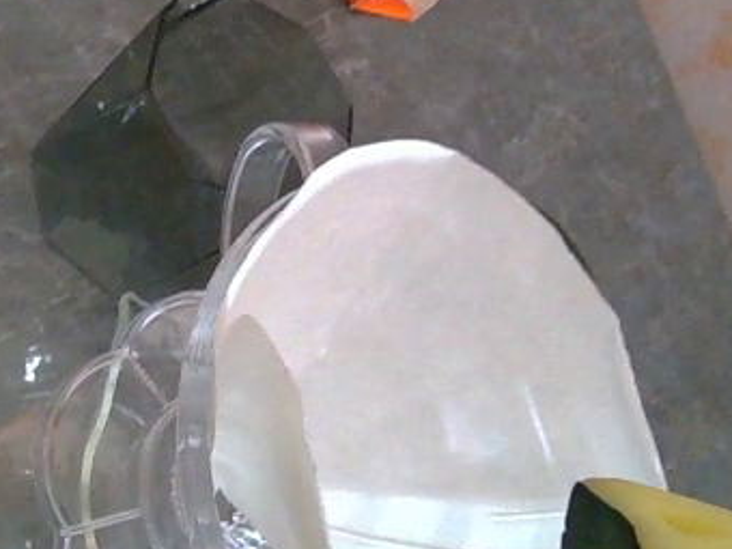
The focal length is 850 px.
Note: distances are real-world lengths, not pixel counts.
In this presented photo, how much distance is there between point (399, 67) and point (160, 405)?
32.8 cm

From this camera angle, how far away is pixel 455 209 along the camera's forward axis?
170mm

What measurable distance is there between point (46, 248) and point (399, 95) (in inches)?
9.27

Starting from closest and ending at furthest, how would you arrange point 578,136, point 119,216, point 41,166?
point 119,216
point 41,166
point 578,136

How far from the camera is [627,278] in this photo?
1.869 feet

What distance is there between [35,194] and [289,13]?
0.187 meters

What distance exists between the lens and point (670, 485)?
530 mm

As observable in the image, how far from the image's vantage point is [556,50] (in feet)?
1.986

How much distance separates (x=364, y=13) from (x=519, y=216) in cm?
34.2

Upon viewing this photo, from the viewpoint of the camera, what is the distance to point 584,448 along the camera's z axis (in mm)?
184

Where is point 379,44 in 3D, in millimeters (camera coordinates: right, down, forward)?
(8, -132, 483)

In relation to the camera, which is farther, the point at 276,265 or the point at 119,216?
the point at 119,216

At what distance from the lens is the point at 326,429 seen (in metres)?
0.186

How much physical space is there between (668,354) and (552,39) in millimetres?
226

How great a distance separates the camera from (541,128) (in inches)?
22.12

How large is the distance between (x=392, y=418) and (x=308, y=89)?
14.5cm

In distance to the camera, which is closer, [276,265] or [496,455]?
[276,265]

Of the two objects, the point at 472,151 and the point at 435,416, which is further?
the point at 472,151

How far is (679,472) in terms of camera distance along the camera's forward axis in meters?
0.541

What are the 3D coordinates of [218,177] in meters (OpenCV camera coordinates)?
(-0.046, -0.030, 0.259)

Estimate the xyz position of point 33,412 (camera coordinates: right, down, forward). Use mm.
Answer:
(-119, 50, 294)

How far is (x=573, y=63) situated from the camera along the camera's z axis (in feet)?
2.019

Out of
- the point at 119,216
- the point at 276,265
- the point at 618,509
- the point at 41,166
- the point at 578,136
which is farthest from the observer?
the point at 578,136
